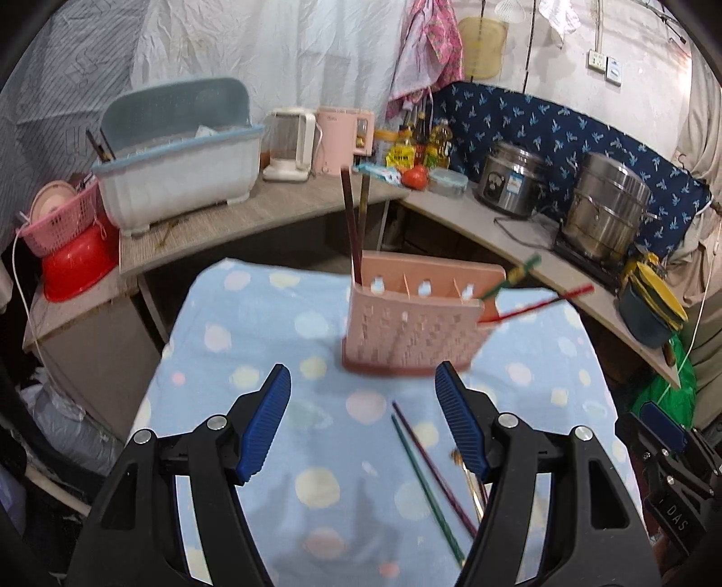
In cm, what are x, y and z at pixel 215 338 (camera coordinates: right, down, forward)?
(-20.8, 6.5, 35.5)

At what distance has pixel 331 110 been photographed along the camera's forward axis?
73.1 centimetres

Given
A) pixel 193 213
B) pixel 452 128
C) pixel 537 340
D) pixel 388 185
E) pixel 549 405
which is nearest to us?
pixel 549 405

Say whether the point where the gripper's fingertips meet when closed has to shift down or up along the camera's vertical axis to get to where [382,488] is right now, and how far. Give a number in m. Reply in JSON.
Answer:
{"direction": "down", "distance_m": 0.169}

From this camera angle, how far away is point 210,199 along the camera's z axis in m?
0.541

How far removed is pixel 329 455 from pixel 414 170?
0.929 m

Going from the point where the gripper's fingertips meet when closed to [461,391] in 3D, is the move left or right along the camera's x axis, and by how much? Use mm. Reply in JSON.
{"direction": "right", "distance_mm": 37}

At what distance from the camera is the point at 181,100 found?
0.444 meters

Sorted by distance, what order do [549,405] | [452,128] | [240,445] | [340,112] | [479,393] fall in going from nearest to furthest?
1. [240,445]
2. [479,393]
3. [549,405]
4. [340,112]
5. [452,128]

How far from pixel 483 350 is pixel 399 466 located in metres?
0.230

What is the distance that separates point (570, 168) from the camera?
0.841 meters

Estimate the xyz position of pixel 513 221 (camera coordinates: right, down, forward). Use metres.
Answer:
(0.559, -0.265, 0.888)

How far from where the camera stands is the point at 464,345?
1.064 feet

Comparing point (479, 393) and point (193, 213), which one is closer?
point (479, 393)

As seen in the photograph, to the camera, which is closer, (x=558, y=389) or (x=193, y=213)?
(x=558, y=389)

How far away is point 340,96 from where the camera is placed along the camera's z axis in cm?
89.0

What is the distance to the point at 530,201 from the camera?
86.0 centimetres

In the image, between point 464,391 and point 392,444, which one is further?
point 392,444

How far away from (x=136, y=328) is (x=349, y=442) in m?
0.535

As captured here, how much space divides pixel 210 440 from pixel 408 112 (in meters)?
1.436

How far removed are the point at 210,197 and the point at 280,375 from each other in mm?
583

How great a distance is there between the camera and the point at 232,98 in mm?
529

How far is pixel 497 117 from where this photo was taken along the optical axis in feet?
3.193

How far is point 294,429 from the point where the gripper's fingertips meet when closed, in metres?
0.204

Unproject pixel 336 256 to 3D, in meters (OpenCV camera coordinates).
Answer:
(-0.098, -0.150, 1.117)

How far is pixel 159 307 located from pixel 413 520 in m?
0.624

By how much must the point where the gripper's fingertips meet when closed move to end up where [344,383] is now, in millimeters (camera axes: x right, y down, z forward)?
(-20, 78, 206)
